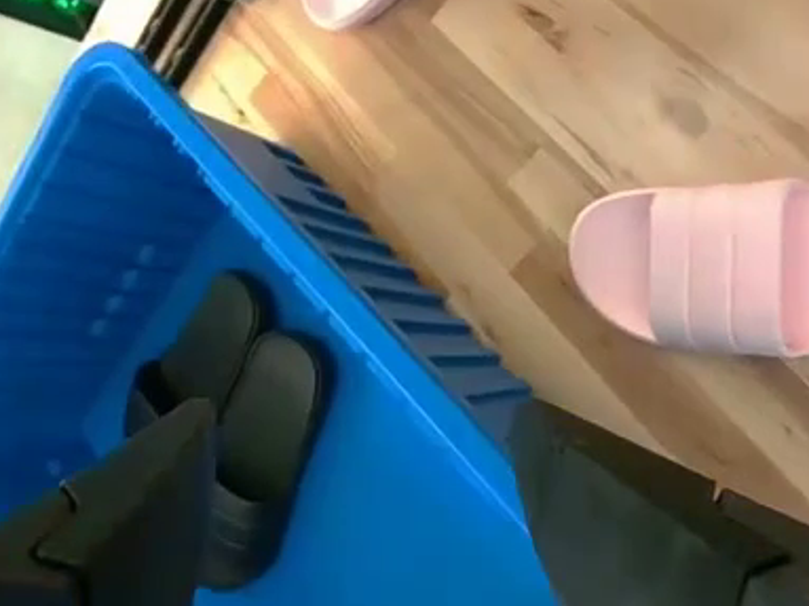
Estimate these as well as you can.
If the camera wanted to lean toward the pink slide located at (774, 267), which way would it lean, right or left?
right
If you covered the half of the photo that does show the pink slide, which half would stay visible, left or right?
left
